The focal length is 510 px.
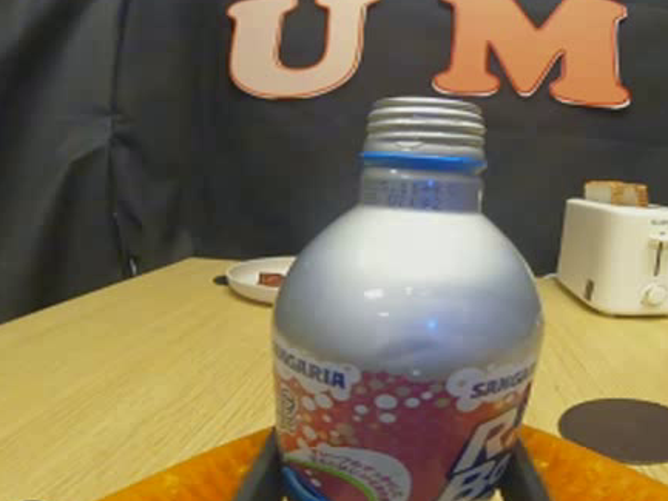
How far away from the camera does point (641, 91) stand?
0.72 m

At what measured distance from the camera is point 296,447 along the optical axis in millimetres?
115

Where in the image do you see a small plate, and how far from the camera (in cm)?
[261,278], 62.4 cm

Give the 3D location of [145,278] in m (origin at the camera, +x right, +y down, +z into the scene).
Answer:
(-0.279, 0.046, 0.709)

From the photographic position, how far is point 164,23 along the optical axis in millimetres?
959

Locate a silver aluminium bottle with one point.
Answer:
[406,330]

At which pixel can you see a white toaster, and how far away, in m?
[627,255], 0.495 m

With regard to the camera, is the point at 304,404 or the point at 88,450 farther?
the point at 88,450

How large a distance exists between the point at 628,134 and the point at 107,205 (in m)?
1.03

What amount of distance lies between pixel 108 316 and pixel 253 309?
165 millimetres

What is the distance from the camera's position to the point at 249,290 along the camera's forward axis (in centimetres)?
57.5

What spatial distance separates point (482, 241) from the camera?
0.11m

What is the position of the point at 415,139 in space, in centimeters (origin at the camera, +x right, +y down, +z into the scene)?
(1.7, -2.7, 10.5)

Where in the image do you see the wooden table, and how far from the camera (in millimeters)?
(71, 392), 315 millimeters

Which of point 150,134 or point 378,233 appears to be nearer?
point 378,233

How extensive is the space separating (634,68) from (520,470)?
2.907 feet

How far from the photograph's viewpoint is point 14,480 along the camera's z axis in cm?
20.2

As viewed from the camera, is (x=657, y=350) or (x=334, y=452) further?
(x=657, y=350)

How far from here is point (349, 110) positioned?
90.8cm

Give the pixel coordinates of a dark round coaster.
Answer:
[628, 429]

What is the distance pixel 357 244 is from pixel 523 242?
31.78 inches

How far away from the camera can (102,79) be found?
3.162 ft
